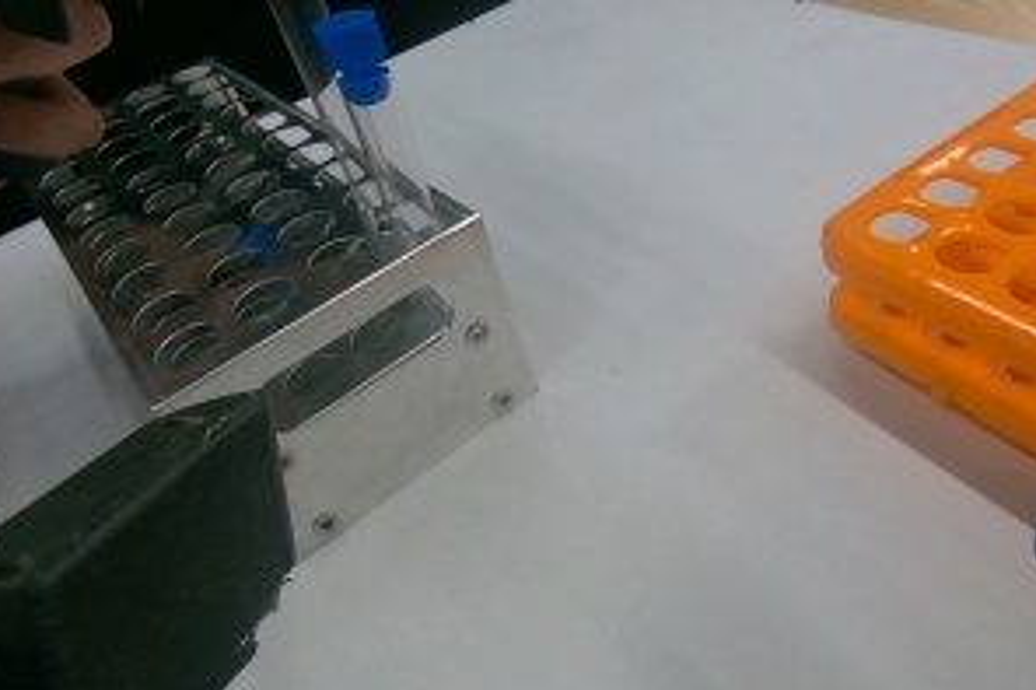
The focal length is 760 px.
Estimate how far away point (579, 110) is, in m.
0.418
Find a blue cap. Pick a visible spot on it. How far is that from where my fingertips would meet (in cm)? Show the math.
Where the fingertips would meet: at (668, 464), depth ~ 11.2 cm
Blue cap: at (355, 61), depth ~ 19.4 cm
Forward = object depth - fingertip depth = 19.4 - 11.2 = 8.2 cm
Right of the fingertips ~ -7.4 cm
Down from the fingertips ~ -9.8 cm
Straight-line distance = sqrt(forward**2 + right**2 + down**2) = sqrt(8.2**2 + (-7.4)**2 + (-9.8)**2) = 14.8 cm
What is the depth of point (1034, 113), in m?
0.246
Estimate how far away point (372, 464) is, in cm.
23.9
